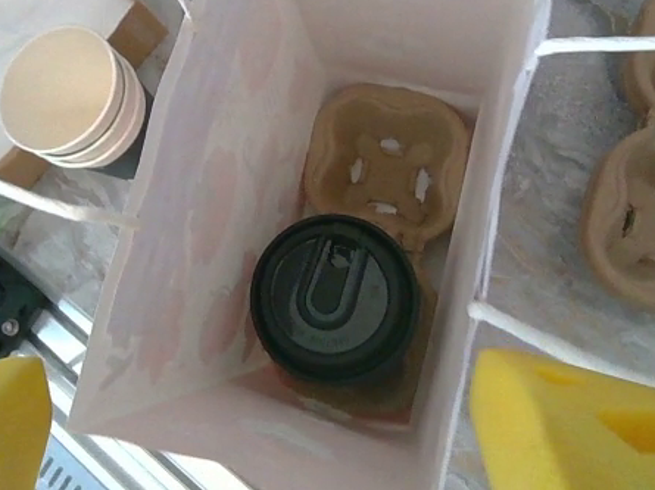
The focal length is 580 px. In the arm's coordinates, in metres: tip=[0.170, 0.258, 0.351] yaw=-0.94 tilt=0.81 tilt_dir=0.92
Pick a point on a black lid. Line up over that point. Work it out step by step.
Black lid: pixel (336, 299)
Spot straight below the gripper: (382, 361)
Error right in the image: about -0.020 m
Error up in the image: about 0.031 m
Image right, in the arm's axes = (cos(yaw), sin(yaw)) = (cos(-0.94), sin(-0.94)) = (0.590, -0.808)
Image up, in the arm's axes = (-sin(yaw), cos(yaw)) = (0.808, 0.590)
Move = error right * image right + error up * image up = -0.020 * (0.590, -0.808) + 0.031 * (0.808, 0.590) = (0.013, 0.034) m
Target = tip + move = (0.170, 0.258) + (0.013, 0.034) = (0.183, 0.292) m
Distance to move = sqrt(0.013^2 + 0.034^2) = 0.036 m
Lined up already (within 0.02 m)? 0.036 >= 0.02, so no
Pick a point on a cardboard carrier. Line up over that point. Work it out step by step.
Cardboard carrier: pixel (389, 164)
Spot straight below the gripper: (382, 361)
Error right in the image: about 0.006 m
Error up in the image: about 0.139 m
Image right, in the arm's axes = (cos(yaw), sin(yaw)) = (cos(-0.94), sin(-0.94)) = (0.590, -0.808)
Image up, in the arm's axes = (-sin(yaw), cos(yaw)) = (0.808, 0.590)
Move = error right * image right + error up * image up = 0.006 * (0.590, -0.808) + 0.139 * (0.808, 0.590) = (0.116, 0.077) m
Target = tip + move = (0.170, 0.258) + (0.116, 0.077) = (0.286, 0.335) m
Distance to move = sqrt(0.116^2 + 0.077^2) = 0.139 m
Lined up already (within 0.02 m)? 0.139 >= 0.02, so no
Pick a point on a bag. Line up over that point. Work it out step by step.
Bag: pixel (370, 33)
Spot straight below the gripper: (382, 361)
Error right in the image: about 0.010 m (measured in the arm's xy plane; from this camera angle, the point appears left of the landing spot)
Error up in the image: about 0.175 m
Image right, in the arm's axes = (cos(yaw), sin(yaw)) = (cos(-0.94), sin(-0.94)) = (0.590, -0.808)
Image up, in the arm's axes = (-sin(yaw), cos(yaw)) = (0.808, 0.590)
Move = error right * image right + error up * image up = 0.010 * (0.590, -0.808) + 0.175 * (0.808, 0.590) = (0.147, 0.095) m
Target = tip + move = (0.170, 0.258) + (0.147, 0.095) = (0.317, 0.353) m
Distance to move = sqrt(0.147^2 + 0.095^2) = 0.175 m
Lined up already (within 0.02 m)? 0.175 >= 0.02, so no
